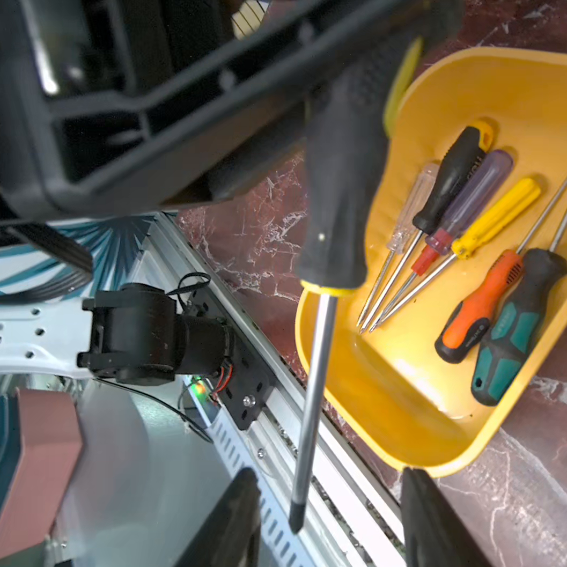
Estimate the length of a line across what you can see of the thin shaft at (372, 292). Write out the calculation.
Actual span ~ 7.0 cm
Edges: (357, 326), (393, 251)
Apparent span = sqrt((393 - 357)**2 + (326 - 251)**2) = 83 px
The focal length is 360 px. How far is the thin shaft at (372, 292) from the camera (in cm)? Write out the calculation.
Depth = focal length * actual span / apparent span = 360 * 7.0 / 83 = 30.4 cm
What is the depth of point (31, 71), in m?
0.056
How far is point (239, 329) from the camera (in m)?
0.431
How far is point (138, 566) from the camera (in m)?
0.477
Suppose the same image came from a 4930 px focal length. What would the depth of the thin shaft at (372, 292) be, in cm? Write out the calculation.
Depth = focal length * actual span / apparent span = 4930 * 7.0 / 83 = 415.8 cm
